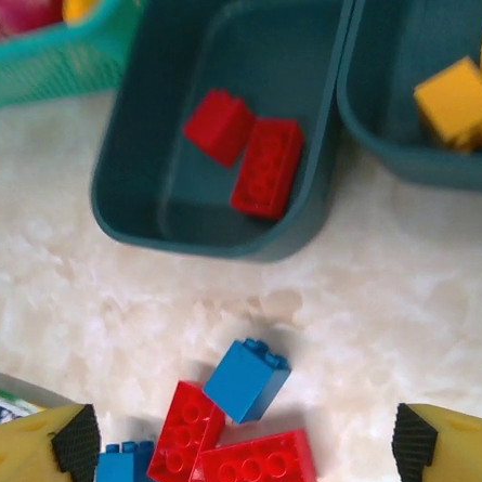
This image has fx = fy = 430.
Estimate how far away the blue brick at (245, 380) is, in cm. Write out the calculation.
Physical span ≈ 4.1 cm
Edge pixels: (220, 362), (273, 399)
Span in the image = sqrt((273 - 220)^2 + (399 - 362)^2) = 65 px
Distance from the camera = focal length * physical span / span in the image = 430 * 4.1 / 65 = 27.1 cm
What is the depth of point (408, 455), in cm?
8.6
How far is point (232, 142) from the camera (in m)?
0.314
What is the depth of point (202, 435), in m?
0.270
